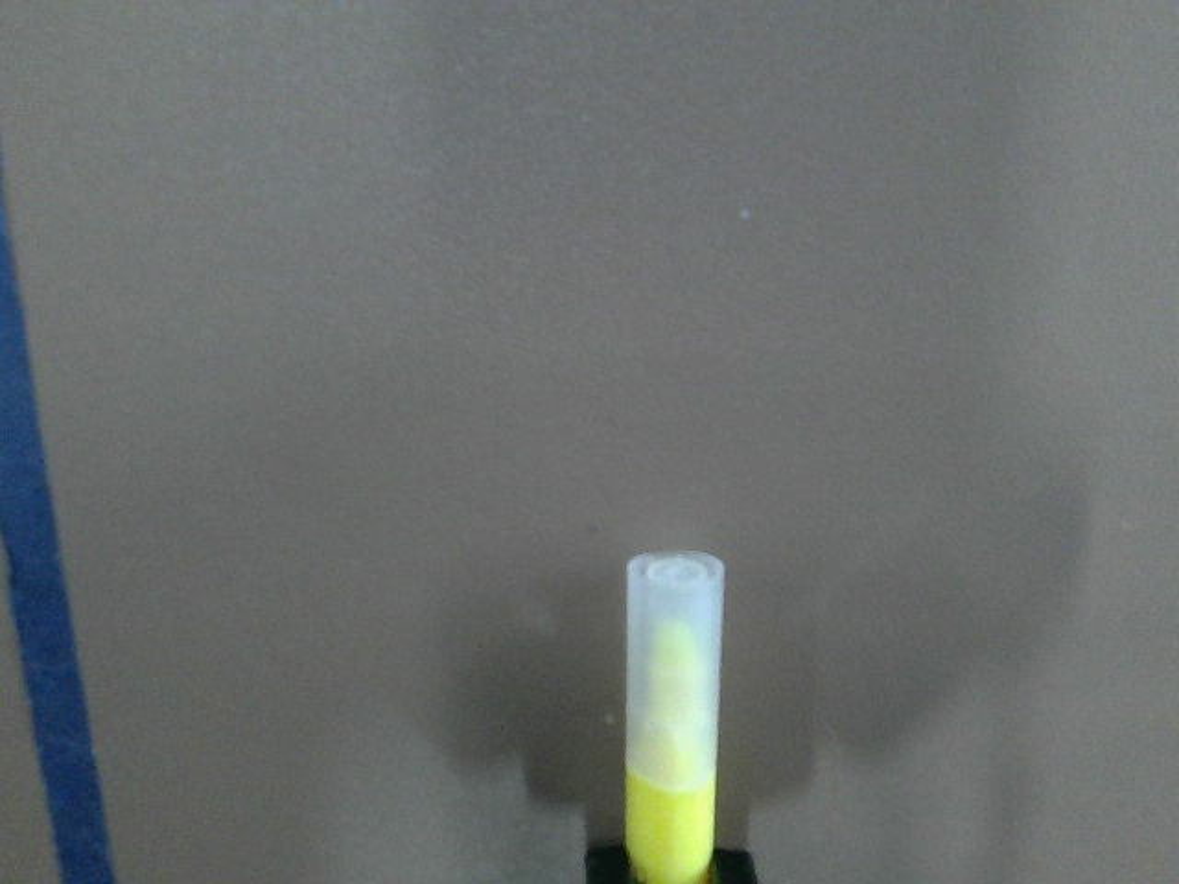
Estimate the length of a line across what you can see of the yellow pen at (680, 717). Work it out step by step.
Actual size ≈ 1.4 cm
Edges: (628, 717), (716, 718)
Size in the image = sqrt((716 - 628)^2 + (718 - 717)^2) = 88 px
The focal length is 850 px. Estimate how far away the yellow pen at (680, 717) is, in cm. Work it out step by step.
Distance = focal length * actual size / size in the image = 850 * 1.4 / 88 = 13.5 cm
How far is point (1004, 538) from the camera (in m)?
0.147
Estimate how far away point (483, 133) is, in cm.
12.9
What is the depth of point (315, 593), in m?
0.146
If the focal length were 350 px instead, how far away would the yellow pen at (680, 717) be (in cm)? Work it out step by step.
Distance = focal length * actual size / size in the image = 350 * 1.4 / 88 = 5.6 cm
